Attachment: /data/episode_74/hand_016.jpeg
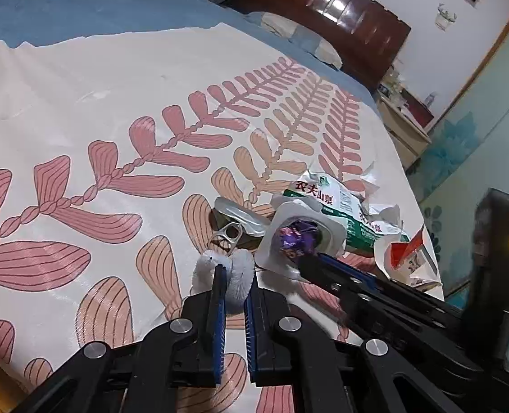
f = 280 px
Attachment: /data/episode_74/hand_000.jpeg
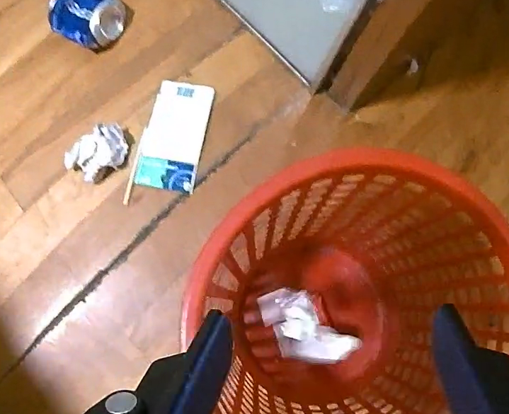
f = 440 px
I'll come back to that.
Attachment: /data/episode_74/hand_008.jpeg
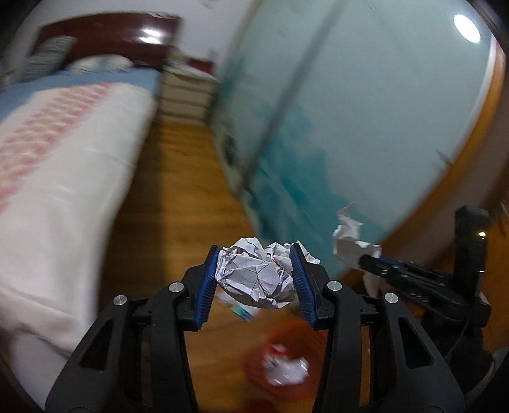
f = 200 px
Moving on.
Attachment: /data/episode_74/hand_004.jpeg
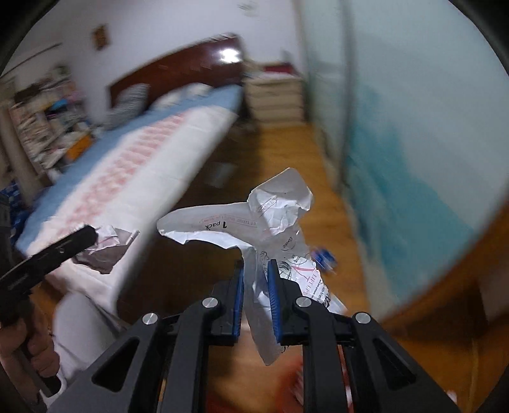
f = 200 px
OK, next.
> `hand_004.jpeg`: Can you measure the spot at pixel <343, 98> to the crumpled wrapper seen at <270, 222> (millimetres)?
Close to 854 mm.
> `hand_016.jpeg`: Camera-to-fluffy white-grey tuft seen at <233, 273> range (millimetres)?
Maybe 108 mm.
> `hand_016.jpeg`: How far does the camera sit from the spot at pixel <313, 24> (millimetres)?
About 1551 mm.
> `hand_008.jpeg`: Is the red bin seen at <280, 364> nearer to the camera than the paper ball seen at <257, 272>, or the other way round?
The paper ball.
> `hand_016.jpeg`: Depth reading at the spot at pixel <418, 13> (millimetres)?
It's roughly 1383 mm from the lens.
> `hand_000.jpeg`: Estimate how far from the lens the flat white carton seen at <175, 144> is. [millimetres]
Maybe 543 mm.
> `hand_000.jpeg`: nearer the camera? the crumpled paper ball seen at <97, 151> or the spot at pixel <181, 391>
The spot at pixel <181, 391> is closest.
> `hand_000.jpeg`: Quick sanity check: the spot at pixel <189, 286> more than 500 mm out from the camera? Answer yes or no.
no
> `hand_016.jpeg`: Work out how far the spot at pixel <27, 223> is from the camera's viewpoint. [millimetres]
About 126 mm from the camera.
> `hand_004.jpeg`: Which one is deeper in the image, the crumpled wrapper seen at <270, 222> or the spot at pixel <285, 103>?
That would be the spot at pixel <285, 103>.
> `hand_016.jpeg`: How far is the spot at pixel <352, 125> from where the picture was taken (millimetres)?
The camera is 744 mm from the spot at pixel <352, 125>.
